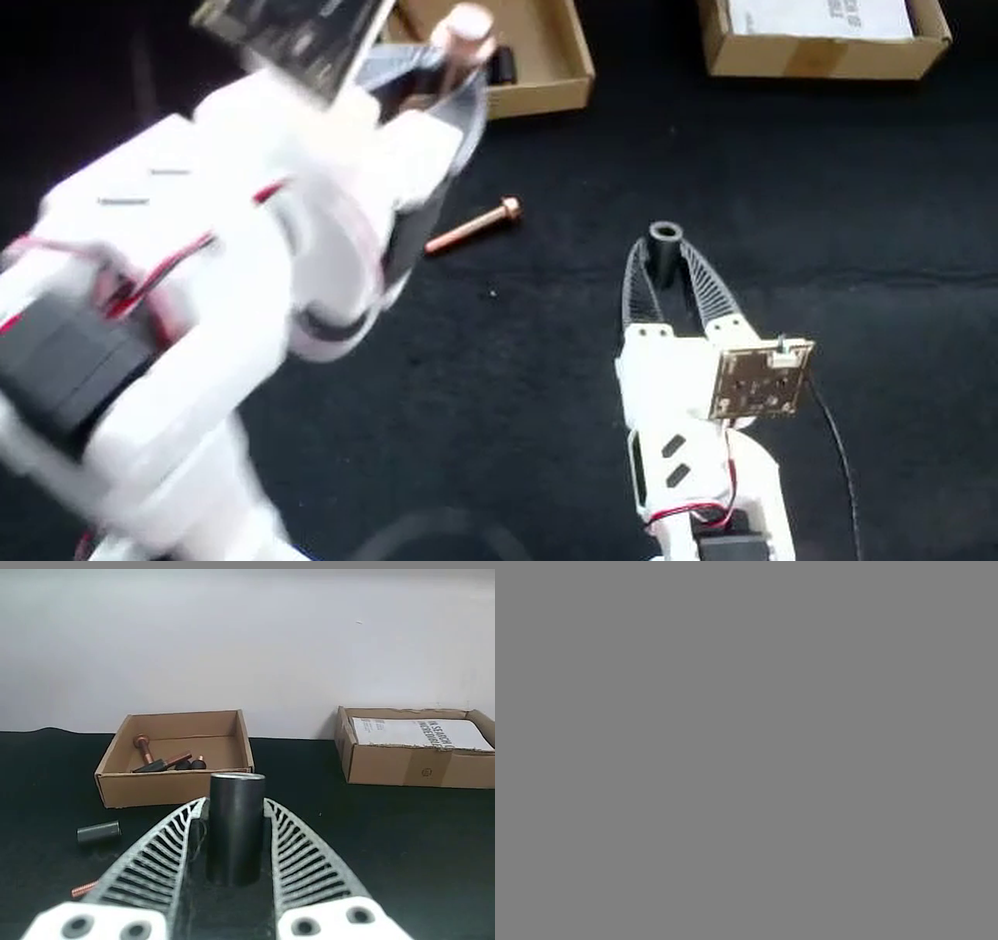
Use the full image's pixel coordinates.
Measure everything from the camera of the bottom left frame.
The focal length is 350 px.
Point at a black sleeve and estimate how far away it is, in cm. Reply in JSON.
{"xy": [236, 833], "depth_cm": 11.9}
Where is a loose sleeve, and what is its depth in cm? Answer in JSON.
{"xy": [99, 833], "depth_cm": 32.0}
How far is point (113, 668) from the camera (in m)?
0.47
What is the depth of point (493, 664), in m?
0.42
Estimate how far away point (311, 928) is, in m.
0.08
